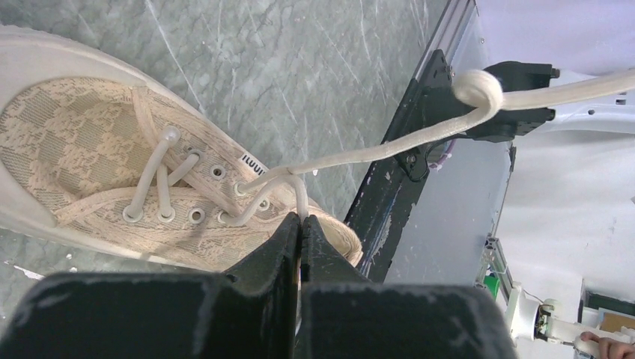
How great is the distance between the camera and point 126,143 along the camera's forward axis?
0.548 feet

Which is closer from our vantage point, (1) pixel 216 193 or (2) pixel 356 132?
(1) pixel 216 193

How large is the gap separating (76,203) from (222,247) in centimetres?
7.4

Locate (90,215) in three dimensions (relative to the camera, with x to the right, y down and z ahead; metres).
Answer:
(-0.101, 0.015, 0.143)

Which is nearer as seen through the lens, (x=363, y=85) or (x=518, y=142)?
(x=363, y=85)

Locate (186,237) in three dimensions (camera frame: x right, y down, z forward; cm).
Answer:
(-7.0, 3.0, 17.4)

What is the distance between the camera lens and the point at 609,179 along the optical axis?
107.1 centimetres

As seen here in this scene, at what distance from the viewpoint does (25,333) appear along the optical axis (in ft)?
0.101

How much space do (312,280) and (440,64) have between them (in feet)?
1.622

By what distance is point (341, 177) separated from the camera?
35.0cm

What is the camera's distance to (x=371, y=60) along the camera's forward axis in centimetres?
37.3

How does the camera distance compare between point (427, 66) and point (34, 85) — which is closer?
point (34, 85)

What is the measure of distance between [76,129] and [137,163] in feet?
0.105

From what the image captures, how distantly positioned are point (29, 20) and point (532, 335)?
3.689 feet

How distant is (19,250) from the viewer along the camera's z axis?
0.164 metres

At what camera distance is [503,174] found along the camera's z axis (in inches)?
32.75

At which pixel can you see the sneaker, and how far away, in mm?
(67, 134), 144 mm

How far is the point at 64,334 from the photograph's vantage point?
1.20 inches
